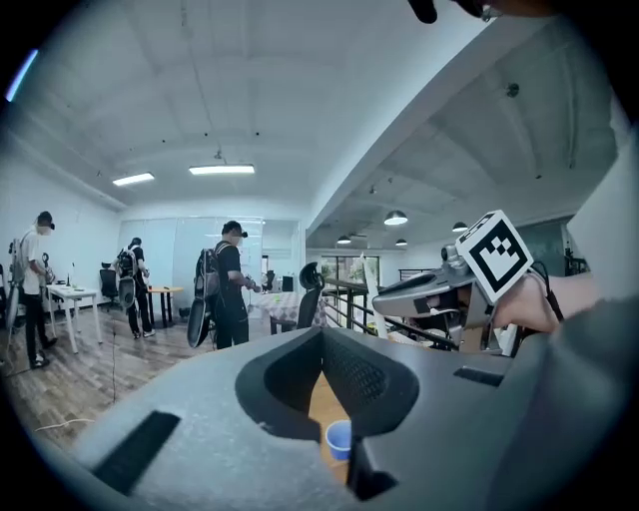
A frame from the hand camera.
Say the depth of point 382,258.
6.79 m
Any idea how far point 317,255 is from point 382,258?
3.11 m
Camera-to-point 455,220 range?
4.63 m
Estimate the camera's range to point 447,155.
2.52 m
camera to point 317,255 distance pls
6.47 m
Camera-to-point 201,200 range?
3.11 m
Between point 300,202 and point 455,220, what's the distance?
5.86 m
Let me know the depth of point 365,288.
1.37 m
